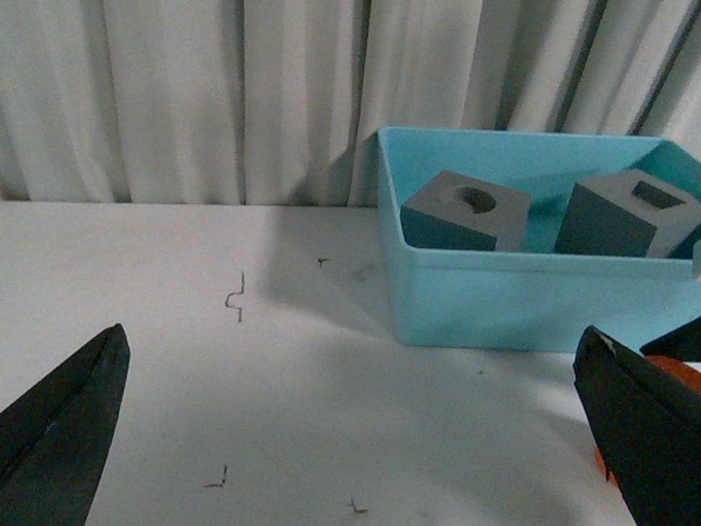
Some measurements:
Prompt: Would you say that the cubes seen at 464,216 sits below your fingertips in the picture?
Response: No.

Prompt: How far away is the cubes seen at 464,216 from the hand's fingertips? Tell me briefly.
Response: My estimate: 402 mm.

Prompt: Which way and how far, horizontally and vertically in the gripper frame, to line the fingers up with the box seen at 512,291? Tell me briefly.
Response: Shift 161 mm to the right and 190 mm down.

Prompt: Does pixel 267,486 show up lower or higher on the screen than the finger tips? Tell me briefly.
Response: In the image, pixel 267,486 appears lower than the finger tips.

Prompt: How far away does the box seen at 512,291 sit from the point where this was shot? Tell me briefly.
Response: That's 420 mm.

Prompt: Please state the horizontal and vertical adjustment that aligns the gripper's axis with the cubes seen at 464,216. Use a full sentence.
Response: It's 142 mm to the right and 169 mm down in the gripper's frame.

